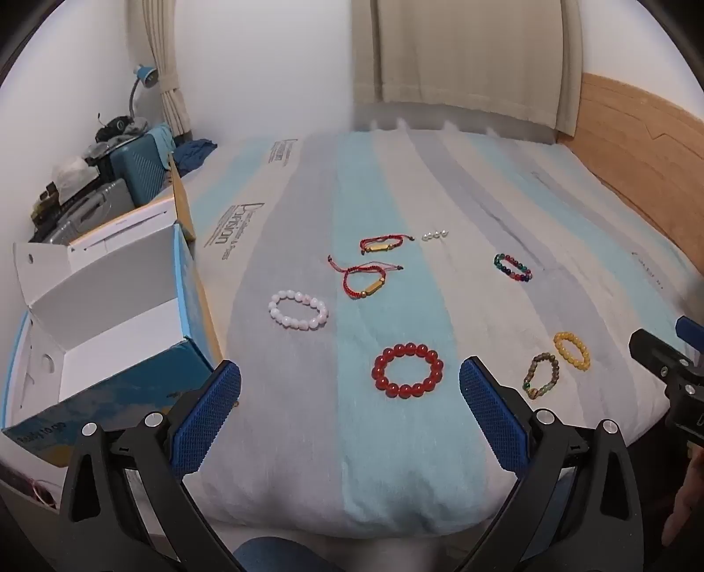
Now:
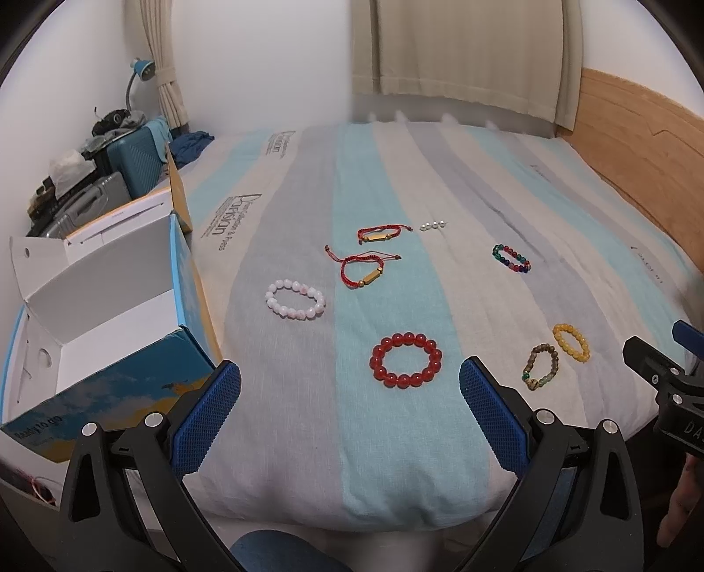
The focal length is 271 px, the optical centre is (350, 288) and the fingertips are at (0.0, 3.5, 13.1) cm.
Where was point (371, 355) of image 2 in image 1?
[374, 366]
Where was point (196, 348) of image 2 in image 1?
[200, 358]
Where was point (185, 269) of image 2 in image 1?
[189, 279]
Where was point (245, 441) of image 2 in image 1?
[246, 447]
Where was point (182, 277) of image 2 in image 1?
[186, 287]
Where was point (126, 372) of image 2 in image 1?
[131, 381]
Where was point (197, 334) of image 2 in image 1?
[201, 345]
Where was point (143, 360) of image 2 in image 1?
[148, 370]
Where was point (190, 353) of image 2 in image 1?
[194, 363]
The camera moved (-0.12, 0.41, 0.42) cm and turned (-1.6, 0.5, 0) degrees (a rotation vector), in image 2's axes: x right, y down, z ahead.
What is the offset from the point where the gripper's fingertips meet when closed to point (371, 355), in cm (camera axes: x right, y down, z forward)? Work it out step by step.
Match in image 1: (374, 366)
Lens distortion: small
Corrected for the turn = (374, 366) rotated by (1.6, -0.5, 0) degrees = (371, 358)
Shift in y = 358 - 355 = 3 px, too small to triangulate
Estimated depth: about 28.9 cm
Right of the camera: about 2.4 cm
Down from the camera: about 7.3 cm
Offset = (right, down, depth) - fingertips = (2.4, 7.3, 28.9) - (0.0, 3.5, 13.1) = (2.4, 3.8, 15.8) cm
Is that point where the fingertips would close? no
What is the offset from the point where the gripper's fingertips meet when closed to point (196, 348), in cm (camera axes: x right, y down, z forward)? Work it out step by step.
Match in image 1: (200, 358)
Lens distortion: too large to triangulate
Estimated depth: about 18.8 cm
Right of the camera: about -12.4 cm
Down from the camera: about 4.8 cm
Offset = (right, down, depth) - fingertips = (-12.4, 4.8, 18.8) - (0.0, 3.5, 13.1) = (-12.4, 1.3, 5.7) cm
Is that point where the fingertips would close? no
